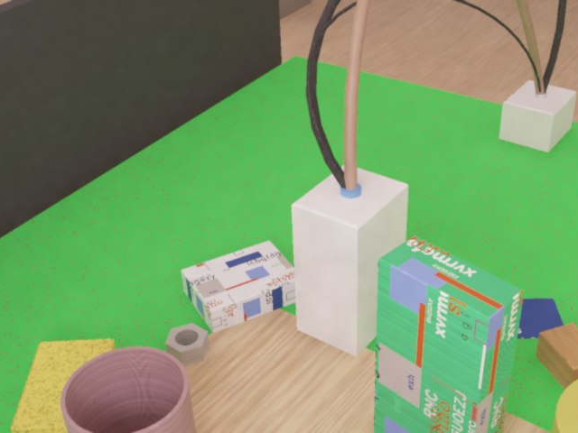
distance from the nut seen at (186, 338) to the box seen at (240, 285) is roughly 6.9 cm
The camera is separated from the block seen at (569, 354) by 66.0 cm.
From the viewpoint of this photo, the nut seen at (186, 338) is 72.7 cm away.
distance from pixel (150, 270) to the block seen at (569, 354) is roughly 40.3 cm
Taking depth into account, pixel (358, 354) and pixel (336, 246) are 11.0 cm apart.
